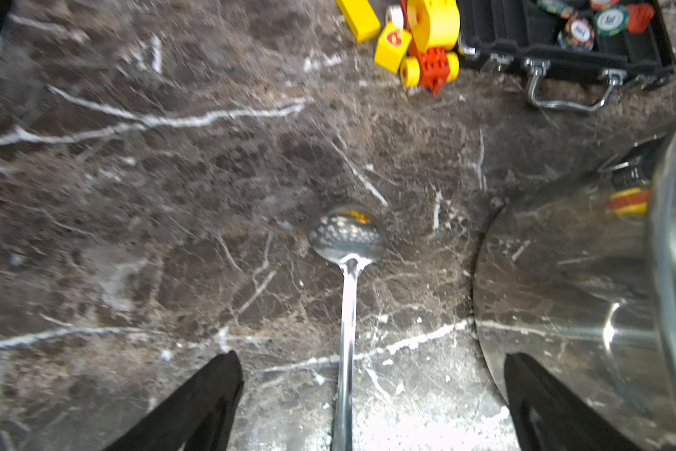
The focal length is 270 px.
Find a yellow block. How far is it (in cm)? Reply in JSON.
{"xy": [433, 12], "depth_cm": 26.1}
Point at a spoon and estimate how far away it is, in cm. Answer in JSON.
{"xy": [346, 236], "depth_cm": 23.1}
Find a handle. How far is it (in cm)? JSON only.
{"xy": [536, 67], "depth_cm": 31.2}
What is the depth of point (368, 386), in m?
0.239
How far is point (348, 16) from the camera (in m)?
0.312
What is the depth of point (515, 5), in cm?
35.2
